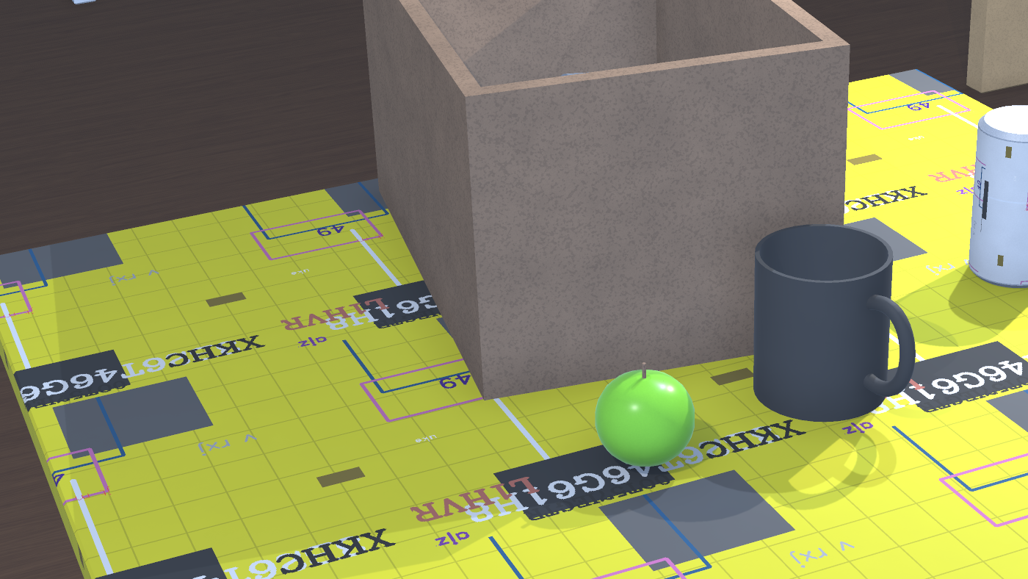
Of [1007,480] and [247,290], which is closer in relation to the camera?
[1007,480]

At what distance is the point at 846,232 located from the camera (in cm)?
126.4

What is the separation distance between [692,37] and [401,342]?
35.9 cm

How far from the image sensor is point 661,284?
127.9cm

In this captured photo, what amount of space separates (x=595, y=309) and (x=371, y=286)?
0.240 metres

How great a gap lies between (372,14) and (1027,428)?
0.610 meters

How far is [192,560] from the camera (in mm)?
1127

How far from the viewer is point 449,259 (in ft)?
4.368

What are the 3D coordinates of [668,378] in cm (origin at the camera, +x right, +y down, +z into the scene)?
(9.7, 5.6, 118.5)

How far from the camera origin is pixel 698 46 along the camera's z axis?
1499 mm

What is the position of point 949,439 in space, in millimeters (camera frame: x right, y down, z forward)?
(280, 96, 1210)

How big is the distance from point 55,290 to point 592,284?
1.501 feet

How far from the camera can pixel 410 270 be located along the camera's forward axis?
147.0cm

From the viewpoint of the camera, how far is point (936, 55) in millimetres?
3954

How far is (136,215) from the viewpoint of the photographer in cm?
340.1

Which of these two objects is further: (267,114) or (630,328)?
(267,114)

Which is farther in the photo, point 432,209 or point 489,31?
point 489,31
